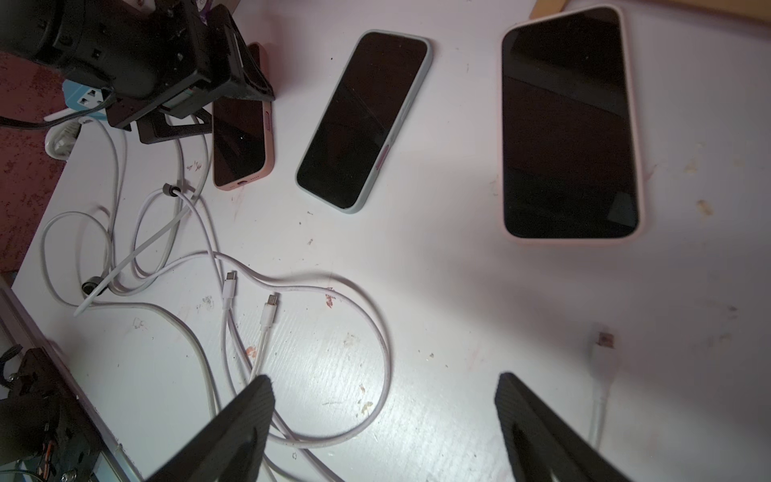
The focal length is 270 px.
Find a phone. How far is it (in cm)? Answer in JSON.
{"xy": [376, 91], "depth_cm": 23.6}
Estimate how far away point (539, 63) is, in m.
0.19
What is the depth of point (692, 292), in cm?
14.8
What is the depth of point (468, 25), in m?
0.23
